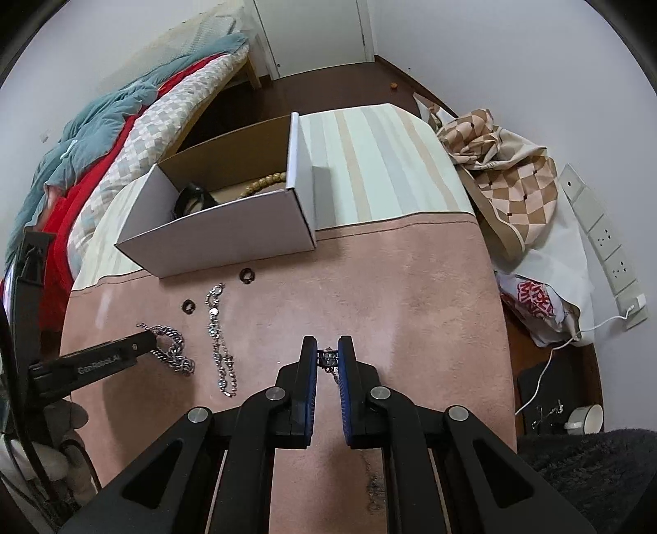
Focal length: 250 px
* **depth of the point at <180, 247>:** 0.188 m.
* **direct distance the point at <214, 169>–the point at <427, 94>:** 1.415 m.
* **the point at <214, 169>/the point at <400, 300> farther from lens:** The point at <214, 169>.
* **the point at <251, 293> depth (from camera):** 0.202 m.
